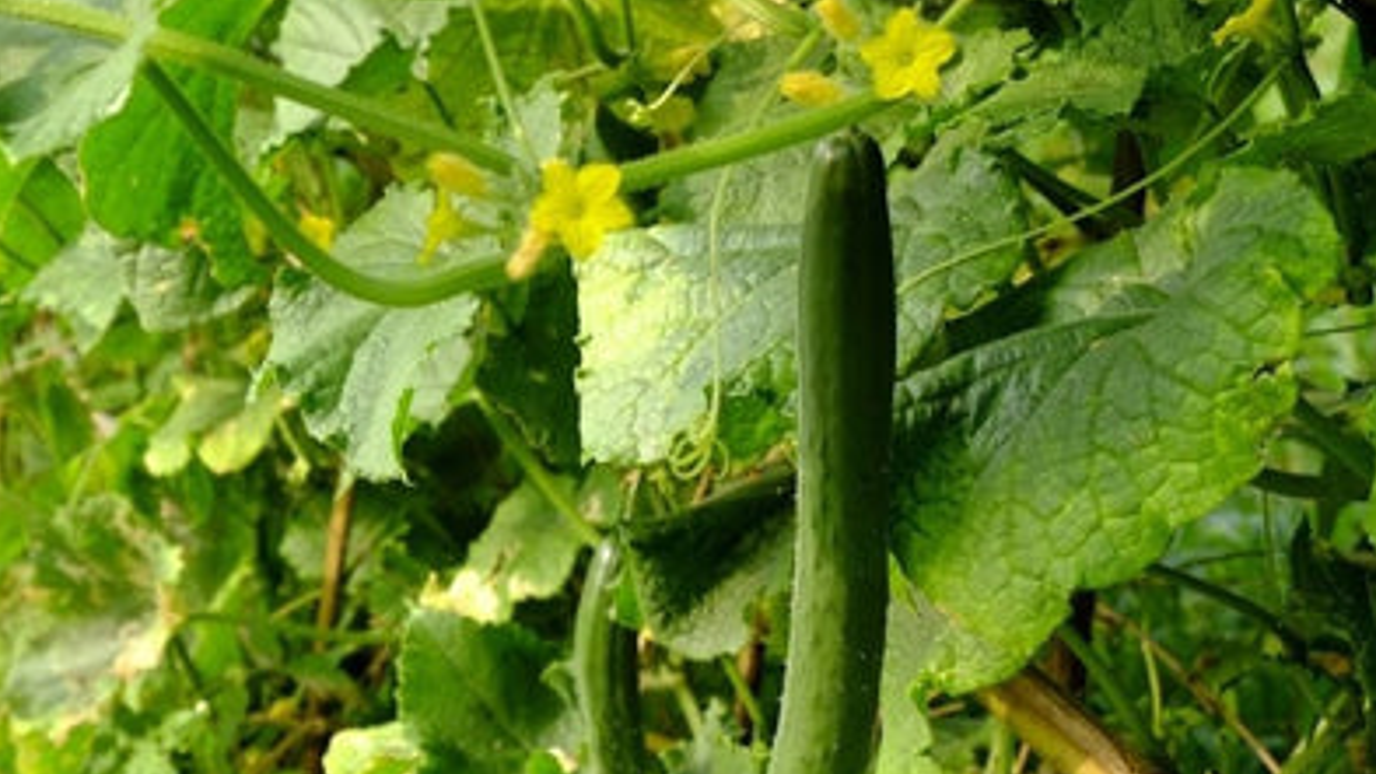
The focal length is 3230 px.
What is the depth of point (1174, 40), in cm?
106.2
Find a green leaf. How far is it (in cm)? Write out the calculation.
Pixel: (1104, 418)
Edge pixels: (933, 670), (1311, 194)
Size in pixels = √((1311 - 933)² + (670 - 194)²) = 608 px
Physical size ≈ 18.4 cm
Distance from the camera = focal length × physical size / size in pixels = 3230 × 18.4 / 608 = 97.7 cm
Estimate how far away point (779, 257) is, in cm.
106.4
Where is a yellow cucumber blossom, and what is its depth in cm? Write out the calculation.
Pixel: (572, 211)
Edge pixels: (509, 271), (617, 169)
Size in pixels = √((617 - 509)² + (271 - 169)²) = 149 px
Physical size ≈ 4.7 cm
Distance from the camera = focal length × physical size / size in pixels = 3230 × 4.7 / 149 = 101.9 cm
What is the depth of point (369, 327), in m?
1.207
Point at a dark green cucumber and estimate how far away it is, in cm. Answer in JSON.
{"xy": [838, 516], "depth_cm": 98.3}
